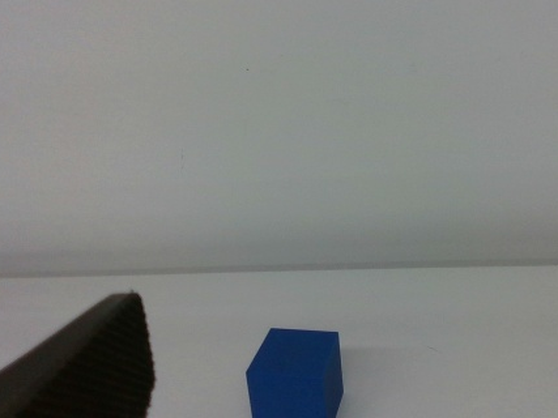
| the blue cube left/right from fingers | left 37 mm |
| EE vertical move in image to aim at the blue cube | down |
